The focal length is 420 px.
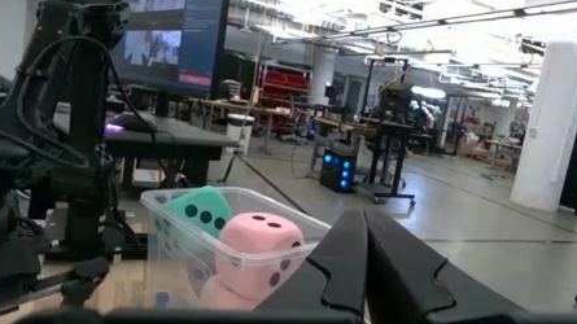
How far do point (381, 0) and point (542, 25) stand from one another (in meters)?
2.414

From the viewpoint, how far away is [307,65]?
628.6cm

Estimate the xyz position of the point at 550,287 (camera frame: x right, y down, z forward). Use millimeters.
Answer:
(2045, 979, 3121)

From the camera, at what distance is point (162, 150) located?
3.721ft

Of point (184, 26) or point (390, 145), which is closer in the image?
point (184, 26)

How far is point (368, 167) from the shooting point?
5596mm

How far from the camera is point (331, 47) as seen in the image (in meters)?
6.228

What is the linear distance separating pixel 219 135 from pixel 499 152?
6160 millimetres

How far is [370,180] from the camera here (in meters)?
5.202

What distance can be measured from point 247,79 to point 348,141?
5.967 ft

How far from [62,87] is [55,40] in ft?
0.187

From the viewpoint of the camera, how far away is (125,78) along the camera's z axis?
1.347m

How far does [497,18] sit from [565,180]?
2539mm

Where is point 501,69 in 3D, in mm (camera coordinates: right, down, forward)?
(3275, -1425, 6169)

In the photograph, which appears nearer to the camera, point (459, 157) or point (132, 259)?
point (132, 259)

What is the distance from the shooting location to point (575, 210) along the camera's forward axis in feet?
19.006

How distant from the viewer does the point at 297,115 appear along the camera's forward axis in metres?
6.330

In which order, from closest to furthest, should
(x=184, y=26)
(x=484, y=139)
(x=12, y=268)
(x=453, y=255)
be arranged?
(x=12, y=268) → (x=184, y=26) → (x=453, y=255) → (x=484, y=139)

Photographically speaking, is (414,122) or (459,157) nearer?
(414,122)

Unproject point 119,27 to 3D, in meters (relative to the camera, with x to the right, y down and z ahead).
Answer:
(-0.243, -0.195, 0.626)

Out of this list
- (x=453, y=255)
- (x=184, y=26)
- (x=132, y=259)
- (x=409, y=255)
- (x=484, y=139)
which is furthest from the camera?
(x=484, y=139)

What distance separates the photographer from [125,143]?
1074mm
